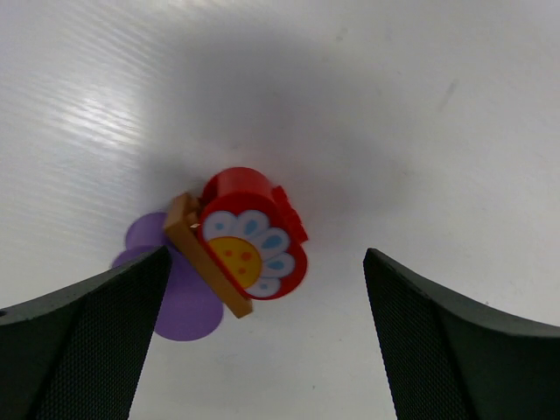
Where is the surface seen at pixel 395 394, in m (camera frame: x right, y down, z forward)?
(0.037, 0.058, 0.109)

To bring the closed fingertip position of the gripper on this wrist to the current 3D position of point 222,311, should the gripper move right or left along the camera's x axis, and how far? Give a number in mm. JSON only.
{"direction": "left", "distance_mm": 22}

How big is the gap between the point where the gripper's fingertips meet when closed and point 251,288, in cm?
2.8

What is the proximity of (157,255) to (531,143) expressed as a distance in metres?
0.206

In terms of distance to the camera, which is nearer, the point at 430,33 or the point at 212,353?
the point at 430,33

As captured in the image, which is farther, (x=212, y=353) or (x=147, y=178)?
(x=212, y=353)

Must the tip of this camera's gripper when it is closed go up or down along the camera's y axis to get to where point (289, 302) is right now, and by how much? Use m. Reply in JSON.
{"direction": "down", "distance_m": 0.039}

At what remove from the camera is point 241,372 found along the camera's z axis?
0.240 m

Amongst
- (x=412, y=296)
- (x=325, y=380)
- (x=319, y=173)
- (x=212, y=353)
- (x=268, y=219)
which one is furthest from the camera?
(x=325, y=380)

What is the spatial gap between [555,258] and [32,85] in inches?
12.66

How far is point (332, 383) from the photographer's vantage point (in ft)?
0.856

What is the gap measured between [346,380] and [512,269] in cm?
14.4

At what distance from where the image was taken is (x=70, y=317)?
3.17 inches

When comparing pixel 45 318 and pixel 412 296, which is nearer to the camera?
pixel 45 318

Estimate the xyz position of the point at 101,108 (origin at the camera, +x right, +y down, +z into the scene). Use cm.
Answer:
(-7.8, -4.6, 15.0)

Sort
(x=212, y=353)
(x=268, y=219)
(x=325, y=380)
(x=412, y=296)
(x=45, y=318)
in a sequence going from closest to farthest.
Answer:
(x=45, y=318) → (x=412, y=296) → (x=268, y=219) → (x=212, y=353) → (x=325, y=380)

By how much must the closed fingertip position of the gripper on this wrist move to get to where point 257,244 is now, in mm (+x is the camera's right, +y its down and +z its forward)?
(-4, -3, 8)

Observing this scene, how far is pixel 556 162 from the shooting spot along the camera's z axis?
199 millimetres

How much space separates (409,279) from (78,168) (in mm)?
151

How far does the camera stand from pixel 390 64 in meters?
0.160

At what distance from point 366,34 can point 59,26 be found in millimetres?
128

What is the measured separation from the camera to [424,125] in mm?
176

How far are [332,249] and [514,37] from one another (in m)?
0.140

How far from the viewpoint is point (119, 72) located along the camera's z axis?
14.4 centimetres

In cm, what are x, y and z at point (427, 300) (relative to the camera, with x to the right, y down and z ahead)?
(3.8, 2.3, 8.8)

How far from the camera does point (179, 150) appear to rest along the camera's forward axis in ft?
0.536

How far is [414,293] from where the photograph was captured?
9.4 centimetres
